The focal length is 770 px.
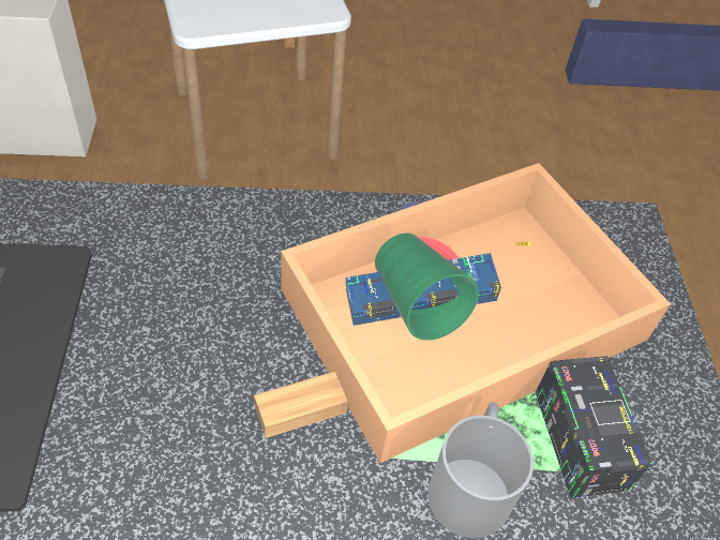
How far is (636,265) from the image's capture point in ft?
3.42

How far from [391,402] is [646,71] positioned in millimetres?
2036

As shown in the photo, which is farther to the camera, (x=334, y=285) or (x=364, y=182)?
(x=364, y=182)

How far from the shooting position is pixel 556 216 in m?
1.03

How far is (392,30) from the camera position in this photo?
268.4 cm

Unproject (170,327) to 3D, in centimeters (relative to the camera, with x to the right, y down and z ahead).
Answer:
(-22.8, 6.9, 92.4)

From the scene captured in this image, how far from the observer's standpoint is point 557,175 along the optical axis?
2281 millimetres

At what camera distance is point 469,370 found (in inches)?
36.03

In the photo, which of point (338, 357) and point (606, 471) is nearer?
point (606, 471)

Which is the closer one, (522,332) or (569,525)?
(569,525)

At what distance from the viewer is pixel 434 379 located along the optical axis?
0.90 meters

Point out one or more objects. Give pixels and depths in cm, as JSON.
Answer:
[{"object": "box", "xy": [591, 426], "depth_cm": 80.3}, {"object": "cup", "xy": [415, 274], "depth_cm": 83.2}, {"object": "mug", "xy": [483, 470], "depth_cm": 83.4}, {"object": "block", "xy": [300, 404], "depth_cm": 84.2}]

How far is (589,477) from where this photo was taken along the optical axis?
78.7 centimetres

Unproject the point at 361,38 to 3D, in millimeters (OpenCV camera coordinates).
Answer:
(5, -794, 2643)

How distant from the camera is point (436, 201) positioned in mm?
985

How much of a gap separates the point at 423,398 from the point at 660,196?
1.62 meters

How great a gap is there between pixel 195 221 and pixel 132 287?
13.3 centimetres

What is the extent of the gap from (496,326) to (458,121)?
154.3 cm
